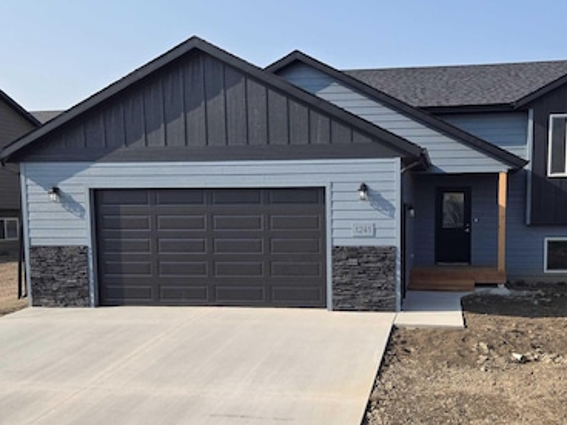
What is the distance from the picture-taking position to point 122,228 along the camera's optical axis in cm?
1173

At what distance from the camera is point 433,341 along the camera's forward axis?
27.9 ft

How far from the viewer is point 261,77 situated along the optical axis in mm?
10872

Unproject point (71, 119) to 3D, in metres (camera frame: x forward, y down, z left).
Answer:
(11.63, -1.62, 3.73)

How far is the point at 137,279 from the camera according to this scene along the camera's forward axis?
11.6 meters

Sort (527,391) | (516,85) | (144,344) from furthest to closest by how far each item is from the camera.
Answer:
(516,85), (144,344), (527,391)

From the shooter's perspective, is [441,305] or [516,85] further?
[516,85]

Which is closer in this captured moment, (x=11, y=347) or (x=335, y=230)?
(x=11, y=347)

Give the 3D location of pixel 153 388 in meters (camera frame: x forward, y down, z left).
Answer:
(6.79, 1.94, 1.42)

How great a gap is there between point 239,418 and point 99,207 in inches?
275

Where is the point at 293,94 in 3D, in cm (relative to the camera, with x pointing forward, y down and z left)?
(1075, -199, -19)

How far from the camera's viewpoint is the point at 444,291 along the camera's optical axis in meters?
12.7

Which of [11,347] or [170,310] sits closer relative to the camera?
[11,347]

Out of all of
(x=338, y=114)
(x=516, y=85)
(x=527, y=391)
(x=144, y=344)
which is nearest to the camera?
(x=527, y=391)

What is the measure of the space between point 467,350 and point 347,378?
2.05 metres

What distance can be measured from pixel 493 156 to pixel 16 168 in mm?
9391

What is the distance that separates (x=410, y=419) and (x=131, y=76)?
8.01 metres

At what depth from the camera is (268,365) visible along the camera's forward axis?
7436 millimetres

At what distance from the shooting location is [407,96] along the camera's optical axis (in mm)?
15573

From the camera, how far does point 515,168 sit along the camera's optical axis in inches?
489

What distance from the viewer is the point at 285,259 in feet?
36.2

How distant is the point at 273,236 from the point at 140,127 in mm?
3061

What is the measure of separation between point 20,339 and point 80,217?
3055 millimetres
